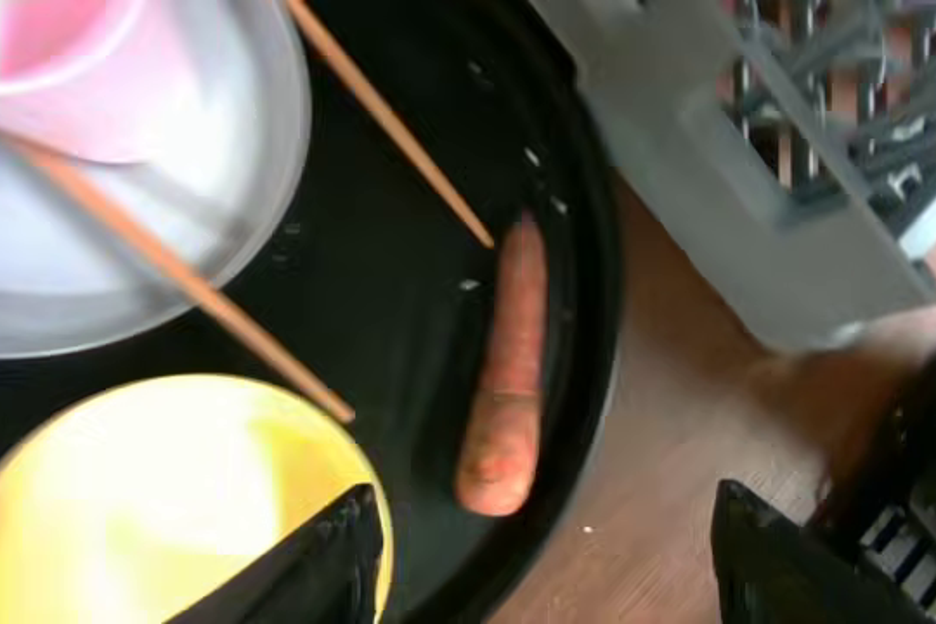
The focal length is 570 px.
### Moving the yellow bowl at column 170, row 505 away from the photo's centre by pulling: which side is the puller on, left or right?
A) right
B) left
B) left

### If this photo were flipped horizontally, which side would the yellow bowl at column 170, row 505 be on, right or left?
A) left
B) right
B) right

